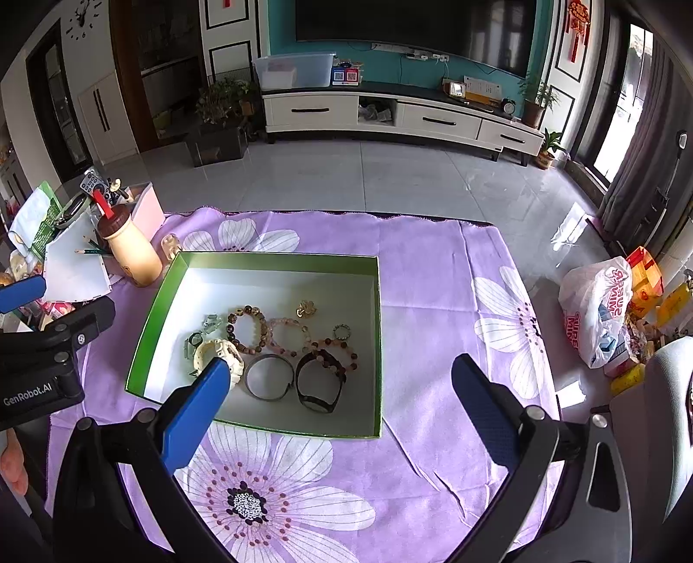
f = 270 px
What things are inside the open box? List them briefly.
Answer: Beaded bracelets, plain bangle, black wristband, other small trinkets
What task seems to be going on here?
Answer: Someone seems to be using grippers to pick up or sort jewelry at a table.
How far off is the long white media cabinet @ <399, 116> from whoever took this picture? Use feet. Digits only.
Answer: 4.7
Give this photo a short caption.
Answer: Box of bracelets on a flowered tablecloth
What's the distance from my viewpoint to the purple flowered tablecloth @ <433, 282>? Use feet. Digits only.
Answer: 1.3
